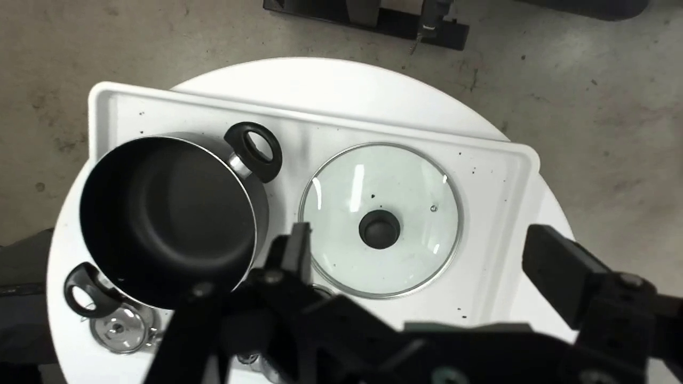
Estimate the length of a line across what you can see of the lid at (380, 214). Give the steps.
Actual size ≈ 24.5 cm
Edges: (359, 146), (405, 293)
Size in the image = √((405 − 359)² + (293 − 146)²) = 154 px
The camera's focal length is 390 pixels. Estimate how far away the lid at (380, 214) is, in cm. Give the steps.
Distance = focal length × actual size ÷ size in the image = 390 × 24.5 ÷ 154 = 62.0 cm
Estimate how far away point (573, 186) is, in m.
1.274
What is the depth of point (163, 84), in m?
1.263
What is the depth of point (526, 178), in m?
0.556
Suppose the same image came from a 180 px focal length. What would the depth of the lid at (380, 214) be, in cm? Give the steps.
Distance = focal length × actual size ÷ size in the image = 180 × 24.5 ÷ 154 = 28.6 cm
